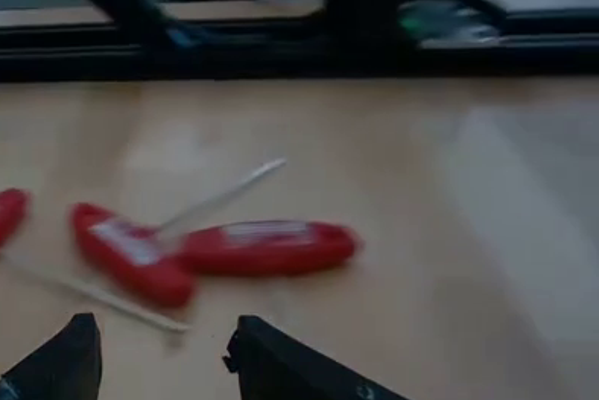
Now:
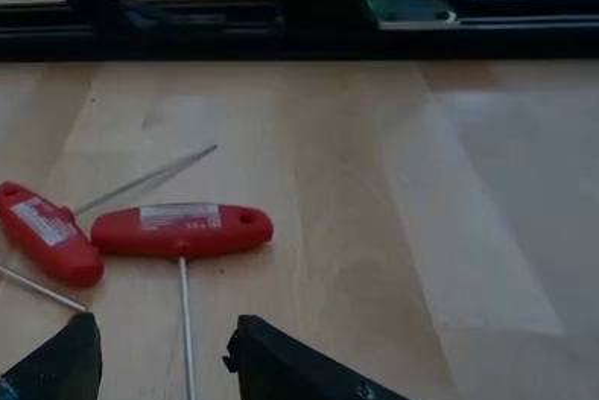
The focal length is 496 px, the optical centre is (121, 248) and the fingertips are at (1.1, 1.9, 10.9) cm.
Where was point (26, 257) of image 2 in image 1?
[113, 278]
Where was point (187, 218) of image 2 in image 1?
[275, 235]
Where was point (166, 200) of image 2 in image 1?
[242, 218]
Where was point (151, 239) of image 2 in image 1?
[240, 257]
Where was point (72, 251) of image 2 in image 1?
[161, 271]
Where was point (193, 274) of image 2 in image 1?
[285, 292]
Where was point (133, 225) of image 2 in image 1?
[219, 244]
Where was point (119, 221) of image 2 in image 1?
[204, 239]
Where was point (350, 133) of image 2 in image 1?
[410, 150]
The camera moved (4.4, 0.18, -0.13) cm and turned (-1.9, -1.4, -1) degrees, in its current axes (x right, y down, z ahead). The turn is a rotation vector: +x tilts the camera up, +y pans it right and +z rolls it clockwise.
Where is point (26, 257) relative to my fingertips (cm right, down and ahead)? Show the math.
Same point in image 1: (113, 278)
Lens distortion: small
Without the rotation = (113, 278) rotated by (1.9, 1.4, 1) degrees = (125, 261)
Disparity in x = 125 − 26 = 99 px
Pixels from centre = 125 − 121 = 4 px
Depth = (focal length × move right − pixels from centre × move ahead) / disparity = (496 × 4.4 − 4 × (-0.13)) / 99 = (2182.4 − (-0.52)) / 99 = 2182.92 / 99 = 22.0 cm
Right of the camera = (x − centre x) × depth / focal length = (26 − 121) × 22.0 / 496 = -4.2 cm
Down from the camera = (y − centre y) × depth / focal length = (257 − 248) × 22.0 / 496 = 0.4 cm
From the fingertips = (right, down, depth) − fingertips = (-4.2, 0.4, 22.0) − (1.1, 1.9, 10.9) = (-5.3, -1.5, 11.1) cm
Between the fingers? no
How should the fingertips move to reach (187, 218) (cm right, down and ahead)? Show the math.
Same point in image 1: (275, 235)
Lens distortion: small
Without the rotation = (275, 235) rotated by (1.9, 1.4, 1) degrees = (289, 221)
Disparity in x = 289 − 187 = 102 px
Pixels from centre = 289 − 121 = 168 px
Depth = (focal length × move right − pixels from centre × move ahead) / disparity = (496 × 4.4 − 168 × (-0.13)) / 102 = (2182.4 − (-21.84)) / 102 = 2204.24 / 102 = 21.6 cm
Right of the camera = (x − centre x) × depth / focal length = (187 − 121) × 21.6 / 496 = 2.9 cm
Down from the camera = (y − centre y) × depth / focal length = (218 − 248) × 21.6 / 496 = -1.3 cm
From the fingertips = (right, down, depth) − fingertips = (2.9, -1.3, 21.6) − (1.1, 1.9, 10.9) = (1.8, -3.2, 10.7) cm
Between the fingers? no
